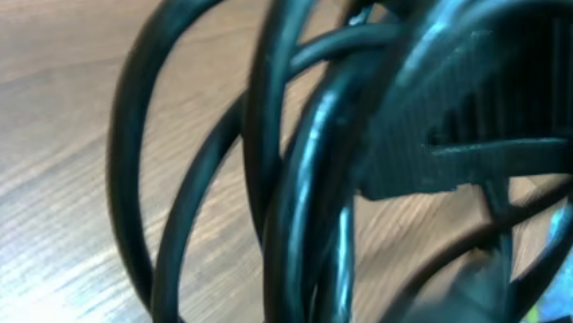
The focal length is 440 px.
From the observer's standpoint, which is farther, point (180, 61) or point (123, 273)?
point (180, 61)

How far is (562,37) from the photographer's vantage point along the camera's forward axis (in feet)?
0.27

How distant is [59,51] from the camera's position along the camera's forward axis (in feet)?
1.79

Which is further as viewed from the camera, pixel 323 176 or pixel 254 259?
pixel 254 259

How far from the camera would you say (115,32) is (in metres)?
0.61

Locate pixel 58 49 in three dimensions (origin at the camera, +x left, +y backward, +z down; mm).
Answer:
(274, -547, -135)

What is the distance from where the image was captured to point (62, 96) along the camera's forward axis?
50.3cm

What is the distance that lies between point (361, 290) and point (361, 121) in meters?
0.47

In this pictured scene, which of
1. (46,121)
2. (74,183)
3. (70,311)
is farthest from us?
(46,121)

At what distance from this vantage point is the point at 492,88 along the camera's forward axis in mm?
84

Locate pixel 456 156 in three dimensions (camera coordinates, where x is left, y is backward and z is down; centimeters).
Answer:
(-3.5, -8.7, -0.1)

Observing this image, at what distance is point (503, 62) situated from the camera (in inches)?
3.21

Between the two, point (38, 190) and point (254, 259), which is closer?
point (38, 190)

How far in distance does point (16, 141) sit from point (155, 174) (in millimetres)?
134

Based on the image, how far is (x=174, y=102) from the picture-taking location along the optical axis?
0.57m

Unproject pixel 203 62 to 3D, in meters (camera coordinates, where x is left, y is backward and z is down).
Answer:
(0.119, -0.651, -0.143)

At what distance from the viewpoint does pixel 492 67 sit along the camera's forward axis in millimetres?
81

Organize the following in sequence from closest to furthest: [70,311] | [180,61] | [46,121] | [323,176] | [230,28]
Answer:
[323,176] → [70,311] → [46,121] → [180,61] → [230,28]

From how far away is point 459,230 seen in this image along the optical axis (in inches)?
26.43

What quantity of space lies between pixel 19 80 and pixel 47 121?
0.06m

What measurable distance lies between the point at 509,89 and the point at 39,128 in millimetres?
484

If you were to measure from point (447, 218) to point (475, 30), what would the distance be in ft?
2.13

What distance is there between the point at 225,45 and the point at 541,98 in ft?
2.15
